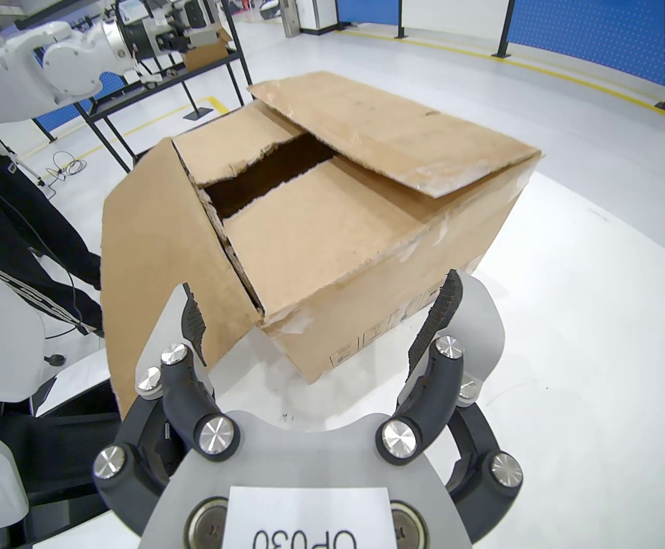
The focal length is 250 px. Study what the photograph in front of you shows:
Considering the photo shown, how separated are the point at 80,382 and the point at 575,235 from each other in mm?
1893

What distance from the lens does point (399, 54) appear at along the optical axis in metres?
2.537

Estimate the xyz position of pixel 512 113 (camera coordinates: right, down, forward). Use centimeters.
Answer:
(134.0, -104.5, 159.1)

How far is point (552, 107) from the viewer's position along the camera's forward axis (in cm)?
156.1

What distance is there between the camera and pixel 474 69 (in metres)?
2.069

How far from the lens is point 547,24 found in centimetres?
176.2

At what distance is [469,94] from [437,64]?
721mm

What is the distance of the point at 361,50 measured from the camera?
9.131ft

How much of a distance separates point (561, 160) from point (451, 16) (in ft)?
7.658

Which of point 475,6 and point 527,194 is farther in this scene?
point 475,6

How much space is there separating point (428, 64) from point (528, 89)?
3.158ft

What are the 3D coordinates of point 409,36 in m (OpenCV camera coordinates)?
(1.121, -2.794, 2.854)

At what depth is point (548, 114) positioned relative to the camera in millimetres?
1516

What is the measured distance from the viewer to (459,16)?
7.609 feet

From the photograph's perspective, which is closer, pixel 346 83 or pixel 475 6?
pixel 346 83

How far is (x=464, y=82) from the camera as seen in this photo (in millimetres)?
1948

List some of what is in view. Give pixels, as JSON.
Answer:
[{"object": "box", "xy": [363, 218]}]
